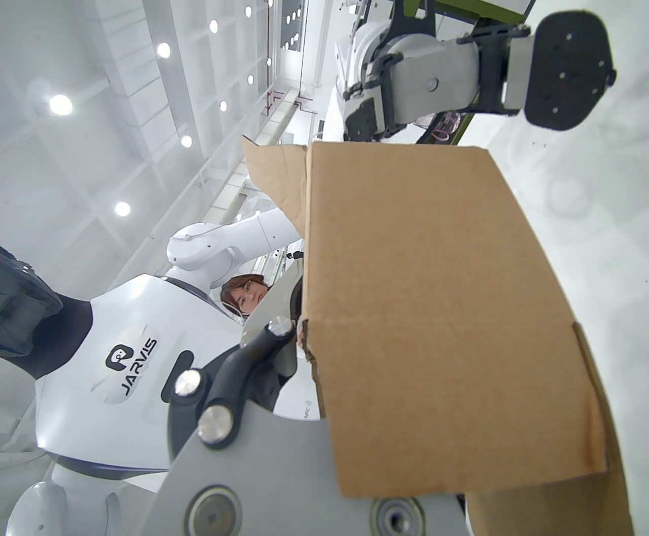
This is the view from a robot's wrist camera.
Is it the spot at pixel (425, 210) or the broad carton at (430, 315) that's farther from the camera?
The spot at pixel (425, 210).
